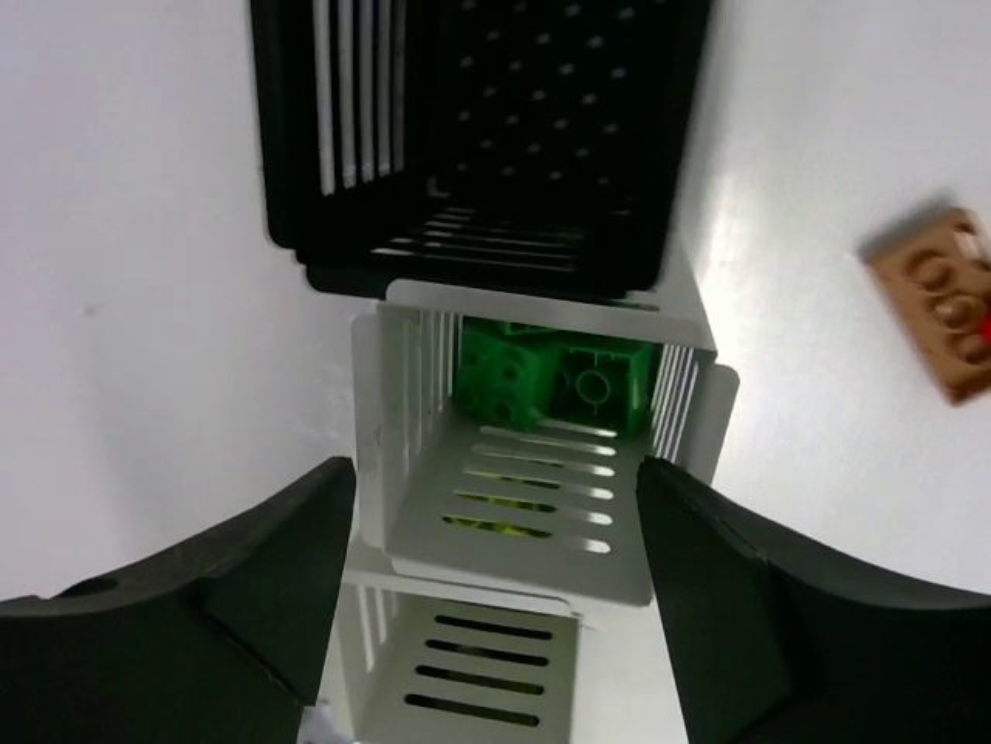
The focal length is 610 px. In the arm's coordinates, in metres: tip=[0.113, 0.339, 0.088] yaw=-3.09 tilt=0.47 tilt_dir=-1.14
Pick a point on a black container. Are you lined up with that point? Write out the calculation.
Black container: pixel (473, 143)
Where the gripper would land: (532, 360)
Offset right in the image ≈ -0.027 m
Offset up in the image ≈ 0.067 m
Image right, in the arm's axes = (cos(yaw), sin(yaw)) = (cos(-3.09), sin(-3.09)) = (-0.999, -0.052)
Image up, in the arm's axes = (-sin(yaw), cos(yaw)) = (0.052, -0.999)
Move = offset right · image right + offset up · image up = -0.027 · (-0.999, -0.052) + 0.067 · (0.052, -0.999) = (0.030, -0.066) m
Target = tip + move = (0.113, 0.339) + (0.030, -0.066) = (0.143, 0.273) m
Distance to move = √(0.030² + (-0.066)²) = 0.072 m
Lined up (within 0.02 m)? 0.072 ≥ 0.02, so no
